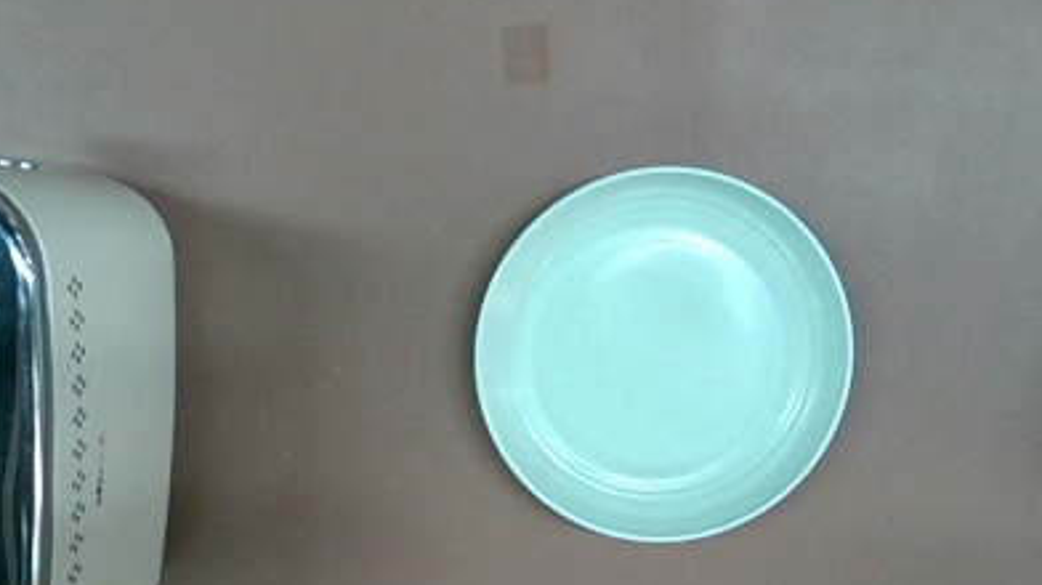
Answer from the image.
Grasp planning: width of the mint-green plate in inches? 7.8 in
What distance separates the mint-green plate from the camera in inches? 21.7 in
